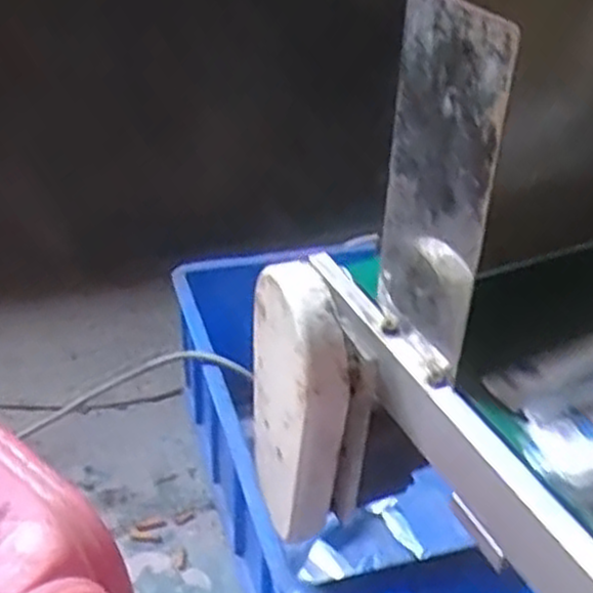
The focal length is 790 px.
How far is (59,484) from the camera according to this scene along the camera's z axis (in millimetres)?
715

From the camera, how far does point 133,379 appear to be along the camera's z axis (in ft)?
3.632

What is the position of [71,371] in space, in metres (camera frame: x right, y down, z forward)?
(-0.333, 0.110, 1.151)

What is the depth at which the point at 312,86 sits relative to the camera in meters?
1.316

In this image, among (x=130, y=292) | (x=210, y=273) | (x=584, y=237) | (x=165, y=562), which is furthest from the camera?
(x=130, y=292)

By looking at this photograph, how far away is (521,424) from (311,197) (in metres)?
1.092

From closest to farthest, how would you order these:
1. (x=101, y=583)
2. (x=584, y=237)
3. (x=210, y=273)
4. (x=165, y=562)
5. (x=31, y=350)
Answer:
(x=584, y=237), (x=101, y=583), (x=165, y=562), (x=210, y=273), (x=31, y=350)

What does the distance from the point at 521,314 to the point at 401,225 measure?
0.156 meters

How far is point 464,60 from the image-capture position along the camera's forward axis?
0.395 meters

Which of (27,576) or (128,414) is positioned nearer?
(27,576)

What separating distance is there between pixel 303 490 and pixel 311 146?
92.5cm

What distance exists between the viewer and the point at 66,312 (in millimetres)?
1245

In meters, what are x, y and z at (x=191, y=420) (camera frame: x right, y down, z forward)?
(-0.144, 0.169, 1.066)

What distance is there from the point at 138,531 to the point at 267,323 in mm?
488

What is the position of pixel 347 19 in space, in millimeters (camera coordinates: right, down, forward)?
(81, -442, 1284)

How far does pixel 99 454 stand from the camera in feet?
3.344

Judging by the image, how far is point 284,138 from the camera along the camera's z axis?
1.358 meters

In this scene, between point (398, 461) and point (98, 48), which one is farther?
point (98, 48)

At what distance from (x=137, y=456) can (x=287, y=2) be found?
0.684m

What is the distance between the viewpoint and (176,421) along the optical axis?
1.077 m

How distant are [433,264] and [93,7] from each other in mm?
560

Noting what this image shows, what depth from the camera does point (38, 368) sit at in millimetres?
1154

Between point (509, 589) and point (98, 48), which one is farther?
point (98, 48)
